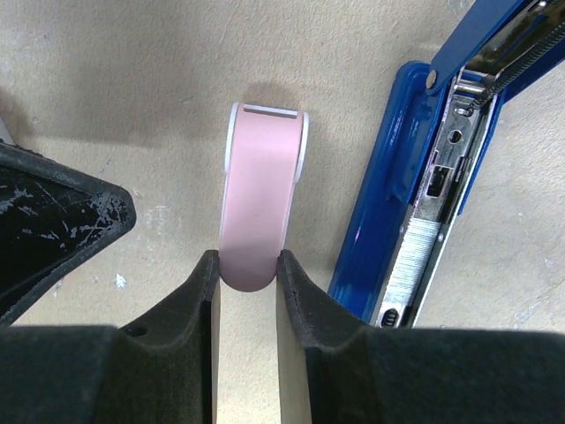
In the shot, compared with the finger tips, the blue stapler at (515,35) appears higher.
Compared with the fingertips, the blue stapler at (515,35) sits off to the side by 7.1 centimeters right.
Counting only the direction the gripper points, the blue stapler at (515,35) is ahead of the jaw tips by 2.0 centimeters.
